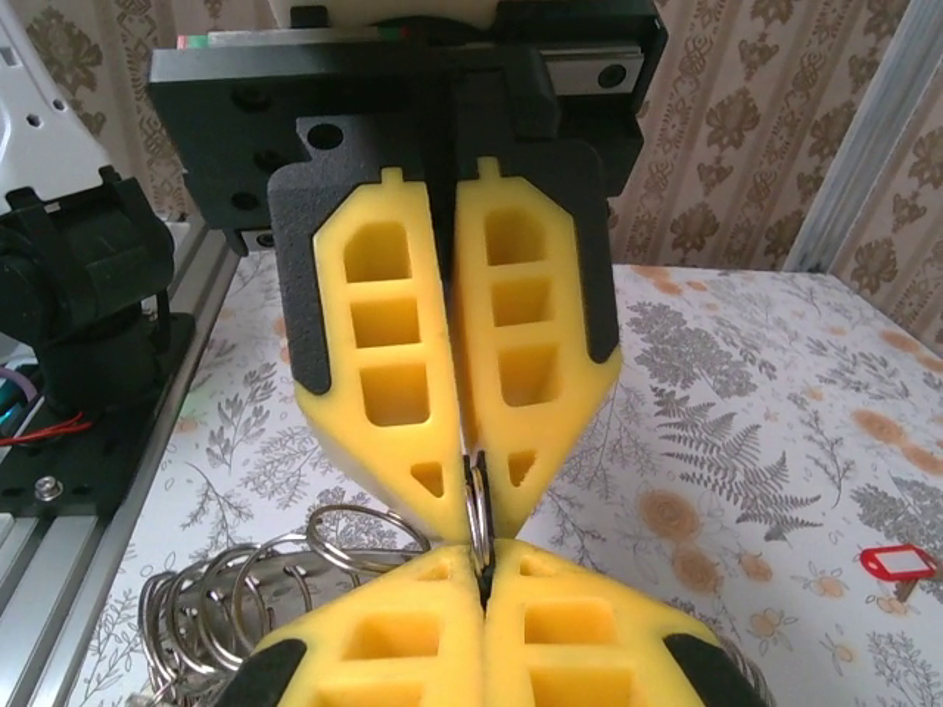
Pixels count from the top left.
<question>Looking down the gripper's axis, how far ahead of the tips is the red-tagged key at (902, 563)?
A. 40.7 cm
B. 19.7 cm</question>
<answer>B. 19.7 cm</answer>
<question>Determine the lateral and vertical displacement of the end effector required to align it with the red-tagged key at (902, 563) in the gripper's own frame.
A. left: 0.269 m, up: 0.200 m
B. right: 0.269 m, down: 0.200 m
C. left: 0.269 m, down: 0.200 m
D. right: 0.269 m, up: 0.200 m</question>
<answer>B. right: 0.269 m, down: 0.200 m</answer>
